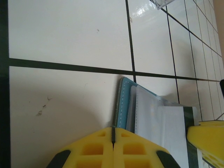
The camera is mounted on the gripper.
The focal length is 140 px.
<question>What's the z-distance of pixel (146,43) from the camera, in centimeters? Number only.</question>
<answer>15.6</answer>
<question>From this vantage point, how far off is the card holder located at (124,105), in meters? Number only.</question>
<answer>0.113</answer>
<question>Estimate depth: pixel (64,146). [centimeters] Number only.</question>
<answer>7.9</answer>
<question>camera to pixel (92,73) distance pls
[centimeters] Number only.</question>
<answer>9.9</answer>
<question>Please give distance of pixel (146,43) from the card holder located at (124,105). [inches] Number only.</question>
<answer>3.2</answer>
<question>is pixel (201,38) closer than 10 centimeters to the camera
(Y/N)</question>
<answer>N</answer>
